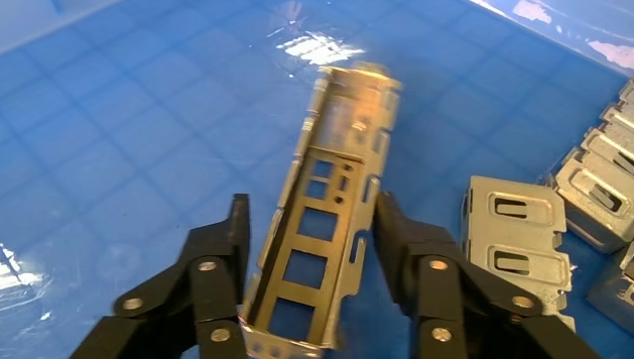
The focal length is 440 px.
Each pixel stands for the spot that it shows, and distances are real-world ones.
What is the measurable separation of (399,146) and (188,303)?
0.134 m

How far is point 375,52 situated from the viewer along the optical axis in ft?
0.826

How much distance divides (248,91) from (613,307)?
182mm

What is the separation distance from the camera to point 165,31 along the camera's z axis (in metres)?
0.257

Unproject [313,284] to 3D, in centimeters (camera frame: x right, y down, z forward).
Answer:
(-0.1, 4.0, 16.3)

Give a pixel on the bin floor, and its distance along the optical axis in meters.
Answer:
(60, 158), 0.198 meters

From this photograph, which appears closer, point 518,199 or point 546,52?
point 518,199

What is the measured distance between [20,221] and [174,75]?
10.6cm

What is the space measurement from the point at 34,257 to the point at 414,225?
0.148 m

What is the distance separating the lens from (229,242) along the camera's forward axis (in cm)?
12.8

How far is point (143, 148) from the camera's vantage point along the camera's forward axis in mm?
203

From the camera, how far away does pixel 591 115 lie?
228mm

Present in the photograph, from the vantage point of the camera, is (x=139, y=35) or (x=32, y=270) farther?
(x=139, y=35)

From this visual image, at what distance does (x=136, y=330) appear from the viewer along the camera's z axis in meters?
0.091

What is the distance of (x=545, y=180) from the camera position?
0.201 metres

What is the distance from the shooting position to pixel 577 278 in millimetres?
173

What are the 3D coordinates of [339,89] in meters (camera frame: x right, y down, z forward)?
(0.010, -0.042, 0.211)
